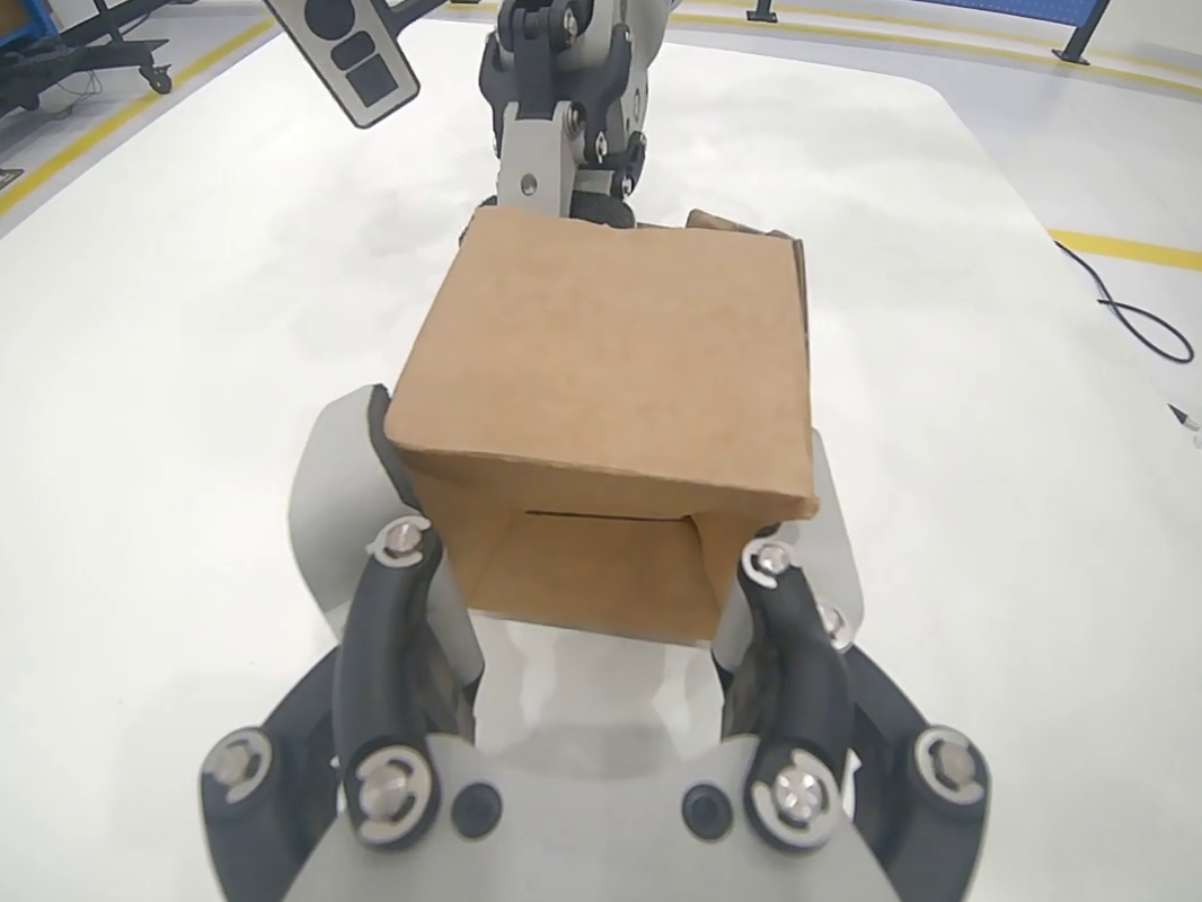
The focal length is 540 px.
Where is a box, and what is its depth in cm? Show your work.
Pixel: (600, 419)
Edge pixels: (387, 418), (809, 433)
Span in the image = sqrt((809 - 387)^2 + (433 - 418)^2) = 422 px
Actual span ≈ 8.0 cm
Distance = focal length * actual span / span in the image = 540 * 8.0 / 422 = 10.2 cm
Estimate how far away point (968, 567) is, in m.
0.180
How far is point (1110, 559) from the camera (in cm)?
18.5
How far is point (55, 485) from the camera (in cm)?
17.8
